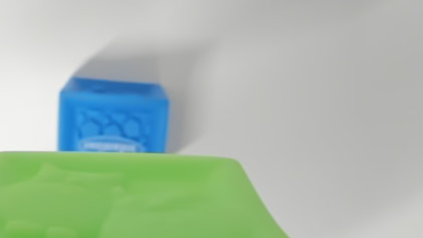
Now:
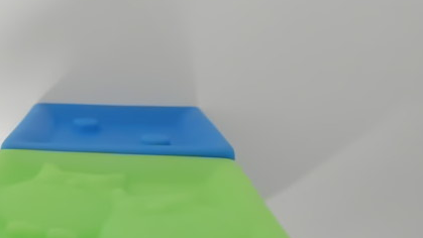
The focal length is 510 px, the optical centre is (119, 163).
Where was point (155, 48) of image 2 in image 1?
[138, 50]
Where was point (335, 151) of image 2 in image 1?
[235, 113]
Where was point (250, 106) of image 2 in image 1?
[189, 85]
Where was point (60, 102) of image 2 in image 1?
[83, 77]
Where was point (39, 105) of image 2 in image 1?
[72, 78]
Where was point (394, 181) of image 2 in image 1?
[268, 132]
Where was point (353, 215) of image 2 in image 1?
[246, 151]
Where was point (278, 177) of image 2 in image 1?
[203, 127]
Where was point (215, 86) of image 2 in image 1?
[170, 73]
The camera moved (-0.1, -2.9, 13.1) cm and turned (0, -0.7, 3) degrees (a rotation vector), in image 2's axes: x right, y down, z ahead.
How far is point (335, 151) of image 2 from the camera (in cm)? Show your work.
Same point in image 1: (235, 113)
Lens distortion: small
Without the rotation = (235, 113) rotated by (0, 0.7, -3) degrees = (239, 107)
Parallax in x = 239 - 335 = -96 px
Pixels from centre = 239 - 119 = 120 px
Depth = (focal length · move right - pixels from centre · move ahead) / parallax = (510 · (-0.1) - 120 · 13.1) / (-96) = (-51 - 1572) / (-96) = -1623 / (-96) = 16.9 cm
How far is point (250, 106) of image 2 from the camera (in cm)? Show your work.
Same point in image 1: (189, 85)
Lens distortion: small
Without the rotation = (189, 85) rotated by (0, 0.7, -3) degrees = (191, 81)
Parallax in x = 191 - 250 = -59 px
Pixels from centre = 191 - 119 = 72 px
Depth = (focal length · move right - pixels from centre · move ahead) / parallax = (510 · (-0.1) - 72 · 13.1) / (-59) = (-51 - 943.2) / (-59) = -994.2 / (-59) = 16.9 cm
